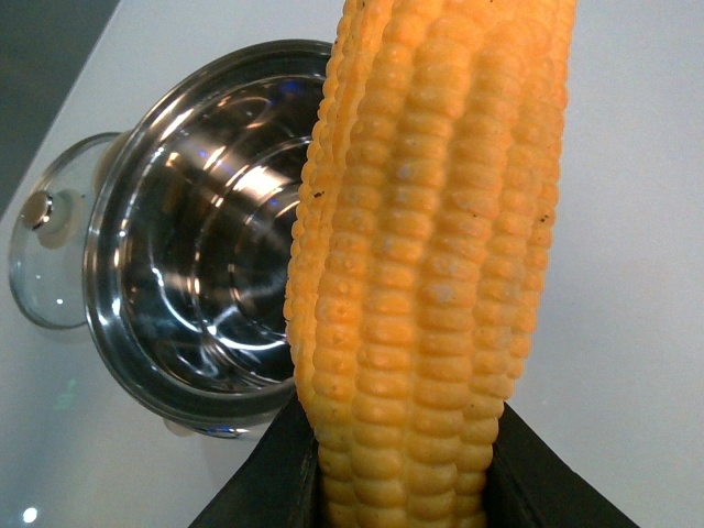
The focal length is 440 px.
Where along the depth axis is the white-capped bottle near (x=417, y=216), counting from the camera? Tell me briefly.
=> I don't see any white-capped bottle in this image.
What is the distance between the camera and the corn near (x=429, y=276)? Tell me briefly.
=> 2.6 inches or so.
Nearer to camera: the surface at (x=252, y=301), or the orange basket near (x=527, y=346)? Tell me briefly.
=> I can't see the orange basket here.
